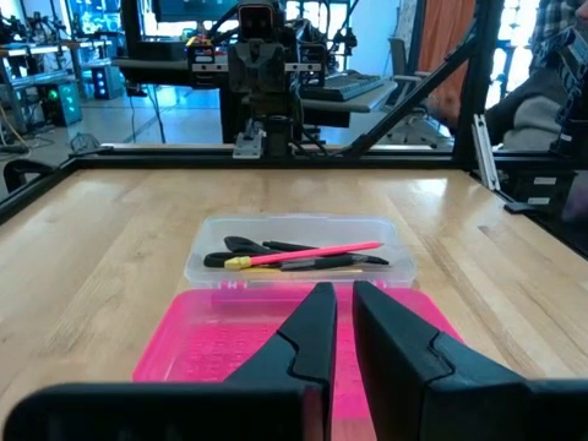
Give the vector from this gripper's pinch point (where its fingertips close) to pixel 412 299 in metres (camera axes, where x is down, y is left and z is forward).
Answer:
(0.050, -0.093, 0.241)

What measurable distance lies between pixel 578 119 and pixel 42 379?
0.91 m

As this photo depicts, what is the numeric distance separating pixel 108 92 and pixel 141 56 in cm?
429.7

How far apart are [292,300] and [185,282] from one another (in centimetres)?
12.3

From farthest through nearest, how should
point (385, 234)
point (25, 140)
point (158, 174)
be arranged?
point (25, 140) > point (158, 174) > point (385, 234)

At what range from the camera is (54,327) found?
0.35 meters

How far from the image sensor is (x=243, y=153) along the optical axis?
2.545 feet

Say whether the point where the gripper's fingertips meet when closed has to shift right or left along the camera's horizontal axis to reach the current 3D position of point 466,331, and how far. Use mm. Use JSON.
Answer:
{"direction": "right", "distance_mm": 142}

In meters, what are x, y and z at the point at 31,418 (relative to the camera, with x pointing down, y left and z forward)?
(0.018, 0.024, 0.036)

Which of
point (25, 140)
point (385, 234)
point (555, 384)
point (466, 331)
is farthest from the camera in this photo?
point (25, 140)

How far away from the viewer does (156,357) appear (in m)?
0.30

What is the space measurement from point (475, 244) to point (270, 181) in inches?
13.88

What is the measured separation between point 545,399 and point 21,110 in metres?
4.90

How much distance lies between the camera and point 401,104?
0.75m

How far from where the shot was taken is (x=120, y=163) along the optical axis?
0.76m

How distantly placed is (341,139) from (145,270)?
72.0 centimetres

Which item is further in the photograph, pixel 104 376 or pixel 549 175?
pixel 549 175

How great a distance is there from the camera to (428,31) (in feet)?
12.48

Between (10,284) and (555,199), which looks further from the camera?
(555,199)

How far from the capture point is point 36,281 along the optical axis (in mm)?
420

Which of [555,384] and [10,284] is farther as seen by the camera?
[10,284]

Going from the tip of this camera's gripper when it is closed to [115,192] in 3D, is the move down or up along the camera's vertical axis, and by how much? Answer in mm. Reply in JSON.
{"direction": "up", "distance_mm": 65}

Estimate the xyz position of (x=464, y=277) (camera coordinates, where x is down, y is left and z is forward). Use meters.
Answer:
(0.062, -0.187, 0.427)

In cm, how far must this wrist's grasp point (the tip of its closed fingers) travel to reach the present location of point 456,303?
32.0

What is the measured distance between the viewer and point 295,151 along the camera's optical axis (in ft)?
2.60

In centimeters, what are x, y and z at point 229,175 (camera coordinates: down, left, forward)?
(-8.2, 11.7, 73.0)

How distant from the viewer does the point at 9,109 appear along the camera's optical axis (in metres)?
3.98
